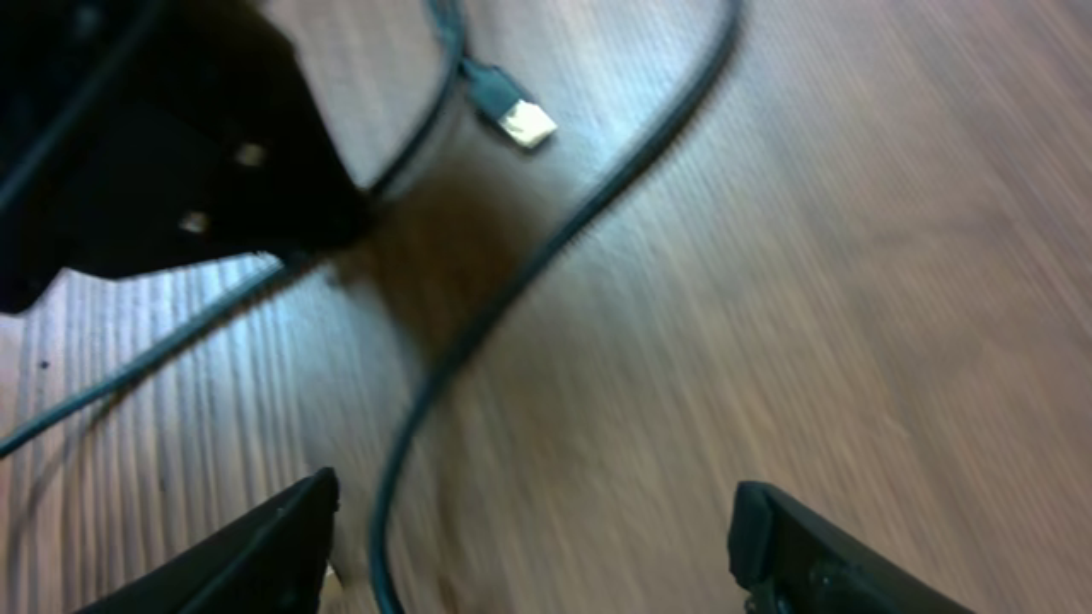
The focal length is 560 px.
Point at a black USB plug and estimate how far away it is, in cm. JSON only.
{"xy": [505, 108], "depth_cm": 18.6}
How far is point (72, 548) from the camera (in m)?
0.18
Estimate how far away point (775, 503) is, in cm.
8.3
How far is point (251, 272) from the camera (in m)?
0.19
